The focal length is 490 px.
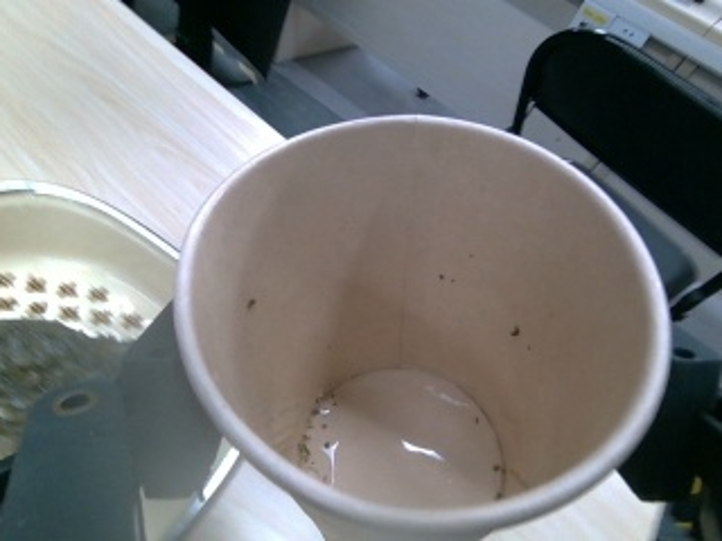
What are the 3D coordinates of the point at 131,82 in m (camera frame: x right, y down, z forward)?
(-0.218, -0.180, 0.460)

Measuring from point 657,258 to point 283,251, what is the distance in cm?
107.6

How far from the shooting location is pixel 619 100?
0.709 metres

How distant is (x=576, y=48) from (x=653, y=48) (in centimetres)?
60.7

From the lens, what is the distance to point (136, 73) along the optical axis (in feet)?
1.545

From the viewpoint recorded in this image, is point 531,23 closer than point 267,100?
Yes

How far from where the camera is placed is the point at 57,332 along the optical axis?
0.173 metres

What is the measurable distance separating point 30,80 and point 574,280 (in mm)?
494

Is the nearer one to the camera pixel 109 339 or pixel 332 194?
pixel 332 194

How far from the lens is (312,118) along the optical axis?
67.88 inches

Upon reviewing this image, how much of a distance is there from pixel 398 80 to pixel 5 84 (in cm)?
190.1

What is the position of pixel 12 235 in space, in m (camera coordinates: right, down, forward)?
(-0.134, -0.013, 0.184)

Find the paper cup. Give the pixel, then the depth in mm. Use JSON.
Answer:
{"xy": [427, 327], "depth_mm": 148}

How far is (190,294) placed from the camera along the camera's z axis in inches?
2.73

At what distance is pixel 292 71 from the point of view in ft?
6.219

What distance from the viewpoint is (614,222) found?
0.078 m

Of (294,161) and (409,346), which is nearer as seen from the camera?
(294,161)

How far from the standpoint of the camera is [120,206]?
1.173 ft
